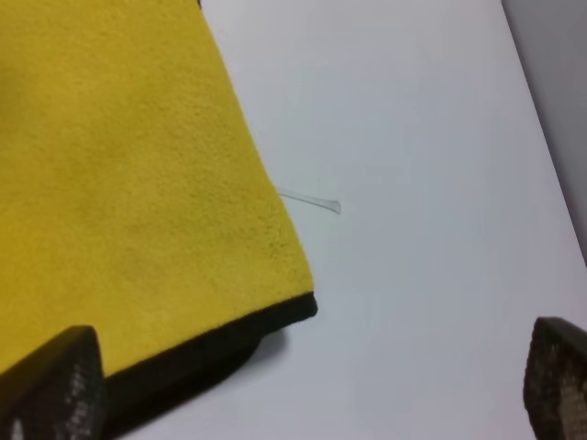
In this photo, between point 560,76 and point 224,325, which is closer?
point 224,325

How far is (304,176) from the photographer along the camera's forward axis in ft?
0.858

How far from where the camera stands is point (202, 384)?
21.1 centimetres

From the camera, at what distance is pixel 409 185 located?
0.985 ft

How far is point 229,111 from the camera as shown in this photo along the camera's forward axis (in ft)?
0.726

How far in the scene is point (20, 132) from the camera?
18.6 centimetres

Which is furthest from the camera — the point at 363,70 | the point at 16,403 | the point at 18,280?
the point at 363,70

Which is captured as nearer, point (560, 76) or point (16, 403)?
point (16, 403)

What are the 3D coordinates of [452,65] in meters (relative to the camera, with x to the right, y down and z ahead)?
(0.095, -0.095, 0.342)

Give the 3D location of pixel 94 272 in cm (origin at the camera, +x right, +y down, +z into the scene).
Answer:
(-6.7, 1.7, 18.7)

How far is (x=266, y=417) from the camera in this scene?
22.5 centimetres

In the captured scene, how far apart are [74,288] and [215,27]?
13.3 centimetres

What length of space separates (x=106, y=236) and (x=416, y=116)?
19.1 centimetres

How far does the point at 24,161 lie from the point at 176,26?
8.0 cm

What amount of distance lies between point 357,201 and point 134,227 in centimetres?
11.9

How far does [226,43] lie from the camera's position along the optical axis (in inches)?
9.93

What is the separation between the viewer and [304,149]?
0.869ft

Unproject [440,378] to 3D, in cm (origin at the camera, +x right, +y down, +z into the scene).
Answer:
(7.3, 7.9, 28.4)

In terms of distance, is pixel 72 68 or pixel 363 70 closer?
pixel 72 68

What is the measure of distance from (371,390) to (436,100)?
170 mm

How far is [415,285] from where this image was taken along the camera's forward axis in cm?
28.7

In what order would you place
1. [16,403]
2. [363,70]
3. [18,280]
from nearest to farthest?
[16,403]
[18,280]
[363,70]

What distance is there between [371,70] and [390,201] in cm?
7.2
